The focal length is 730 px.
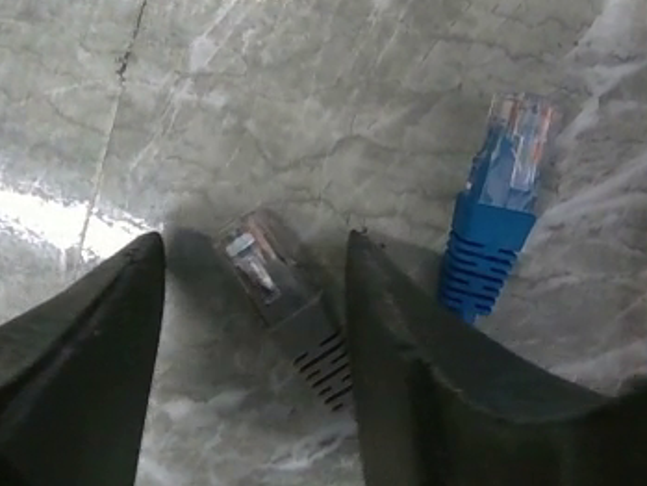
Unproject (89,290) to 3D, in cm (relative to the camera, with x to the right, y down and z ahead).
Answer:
(-3.5, 0.7, 10.9)

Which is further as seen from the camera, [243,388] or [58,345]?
[243,388]

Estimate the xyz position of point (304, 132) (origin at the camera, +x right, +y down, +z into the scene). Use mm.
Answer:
(-4, -22, 147)

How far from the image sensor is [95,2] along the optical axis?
14.2cm

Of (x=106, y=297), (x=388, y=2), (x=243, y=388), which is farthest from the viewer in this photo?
(x=243, y=388)

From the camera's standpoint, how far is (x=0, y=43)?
145mm

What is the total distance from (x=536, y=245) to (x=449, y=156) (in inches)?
1.00

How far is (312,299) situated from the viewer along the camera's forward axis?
0.15 meters

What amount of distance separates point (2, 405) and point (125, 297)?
0.04 meters

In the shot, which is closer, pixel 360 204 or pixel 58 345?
pixel 58 345

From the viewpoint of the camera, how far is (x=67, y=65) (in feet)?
0.48

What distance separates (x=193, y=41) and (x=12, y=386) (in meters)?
0.09

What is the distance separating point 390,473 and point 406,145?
0.07 metres

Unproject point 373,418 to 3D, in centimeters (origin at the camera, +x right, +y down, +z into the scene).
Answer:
(0.7, 2.3, 10.2)

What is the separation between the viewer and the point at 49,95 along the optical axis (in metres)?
0.15

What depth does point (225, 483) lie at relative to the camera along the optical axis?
0.17 m

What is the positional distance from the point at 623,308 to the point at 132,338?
0.322 ft

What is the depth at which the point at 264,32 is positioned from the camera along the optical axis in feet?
0.47

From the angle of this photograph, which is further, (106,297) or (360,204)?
(360,204)

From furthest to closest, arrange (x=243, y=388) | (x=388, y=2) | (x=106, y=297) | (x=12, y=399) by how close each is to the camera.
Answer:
(x=243, y=388), (x=388, y=2), (x=106, y=297), (x=12, y=399)

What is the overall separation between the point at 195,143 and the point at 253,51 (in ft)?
0.07

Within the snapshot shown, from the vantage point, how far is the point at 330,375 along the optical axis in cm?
16.0

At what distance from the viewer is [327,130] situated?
14.7cm
